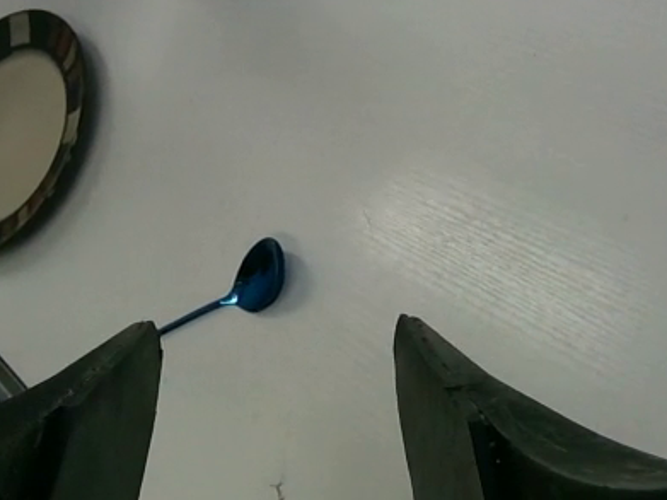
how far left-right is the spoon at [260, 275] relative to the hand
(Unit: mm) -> From here, 17mm left.
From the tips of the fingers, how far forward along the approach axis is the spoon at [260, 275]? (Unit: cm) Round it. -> 16cm or so.
